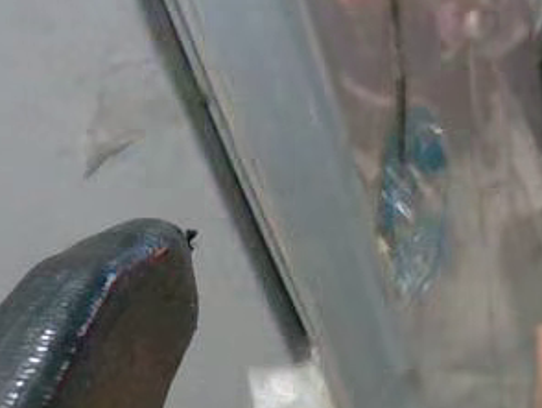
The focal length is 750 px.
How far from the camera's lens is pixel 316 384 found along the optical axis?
283 mm

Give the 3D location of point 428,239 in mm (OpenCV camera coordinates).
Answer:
(64, 14, 300)

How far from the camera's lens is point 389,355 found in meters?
0.263

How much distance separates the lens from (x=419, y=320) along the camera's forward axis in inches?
11.06

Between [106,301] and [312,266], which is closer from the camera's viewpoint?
[106,301]

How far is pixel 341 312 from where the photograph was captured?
0.255 meters

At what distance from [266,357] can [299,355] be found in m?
0.013

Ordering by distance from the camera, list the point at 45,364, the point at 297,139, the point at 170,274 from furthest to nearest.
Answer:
the point at 297,139, the point at 170,274, the point at 45,364

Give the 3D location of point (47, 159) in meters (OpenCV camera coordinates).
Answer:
(-0.071, -0.014, 0.257)

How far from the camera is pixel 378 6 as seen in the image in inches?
10.39

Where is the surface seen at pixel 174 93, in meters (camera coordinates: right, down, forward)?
(-0.028, -0.033, 0.231)

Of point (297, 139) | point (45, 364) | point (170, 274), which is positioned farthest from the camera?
point (297, 139)

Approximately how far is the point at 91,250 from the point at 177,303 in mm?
17

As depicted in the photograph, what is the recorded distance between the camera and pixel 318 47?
21.5 cm

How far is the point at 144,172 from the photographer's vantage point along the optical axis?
250 mm

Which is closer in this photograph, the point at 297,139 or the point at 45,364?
the point at 45,364

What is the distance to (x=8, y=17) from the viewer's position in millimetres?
231

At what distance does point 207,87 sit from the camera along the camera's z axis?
0.741 feet

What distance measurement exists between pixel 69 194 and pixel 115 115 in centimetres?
3.8

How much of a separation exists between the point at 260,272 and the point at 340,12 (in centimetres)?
9.0

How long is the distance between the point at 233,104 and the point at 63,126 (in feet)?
0.197

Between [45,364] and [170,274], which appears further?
[170,274]
